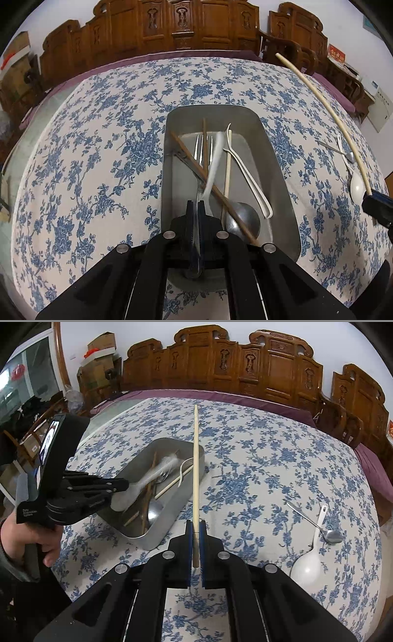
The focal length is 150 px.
The surface at (186, 102) sits two hundred eighty-five millimetres from the camera.
Checking the surface at (190, 218) against the metal tray seen at (272, 174), the one with less depth is the surface at (190, 218).
Comparing the surface at (167, 95) with the surface at (138, 77), the object at greater depth is the surface at (138, 77).
The straight-line distance between the surface at (190, 218) and the metal tray seen at (272, 174) is one hundred eighteen millimetres.
The actual distance between the surface at (110, 177) and the surface at (167, 95) is close to two hundred thirteen millimetres.
Measured from the camera, the surface at (110, 177) is one hundred ninety-four millimetres away.
From the lens, the surface at (140, 209) is about one hundred seventy-three millimetres away.
